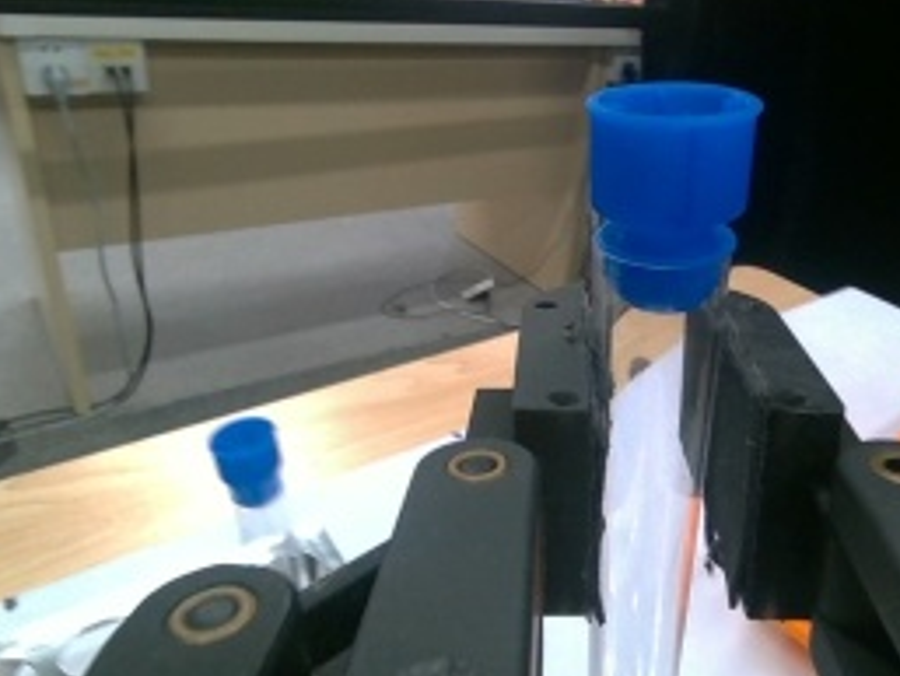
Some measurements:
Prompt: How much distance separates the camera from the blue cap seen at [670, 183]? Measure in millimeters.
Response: 75

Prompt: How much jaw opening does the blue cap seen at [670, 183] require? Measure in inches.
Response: 0.6

